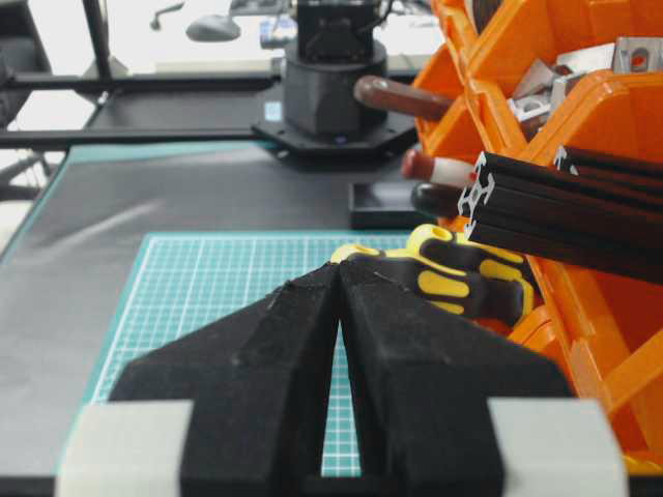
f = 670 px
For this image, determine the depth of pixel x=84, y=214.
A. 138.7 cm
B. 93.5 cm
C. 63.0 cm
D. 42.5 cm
C
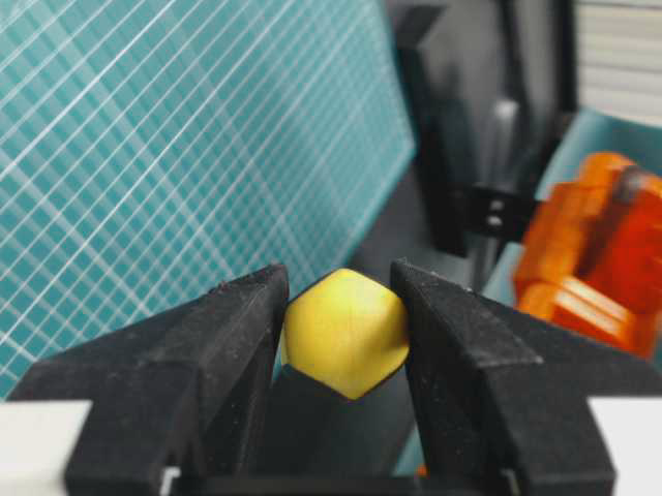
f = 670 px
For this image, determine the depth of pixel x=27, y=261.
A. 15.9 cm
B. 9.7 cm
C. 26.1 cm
C
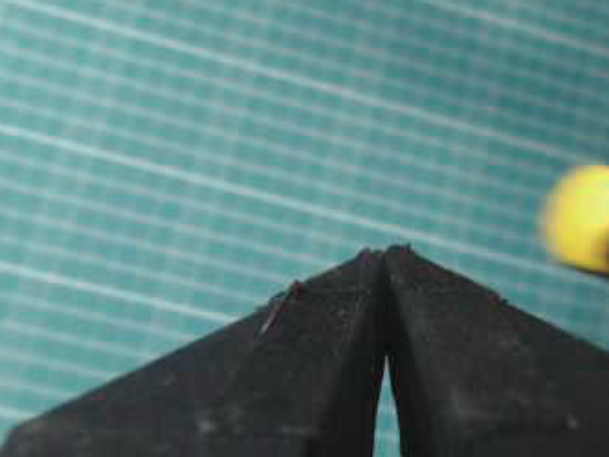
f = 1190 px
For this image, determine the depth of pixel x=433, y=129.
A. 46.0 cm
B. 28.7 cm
A
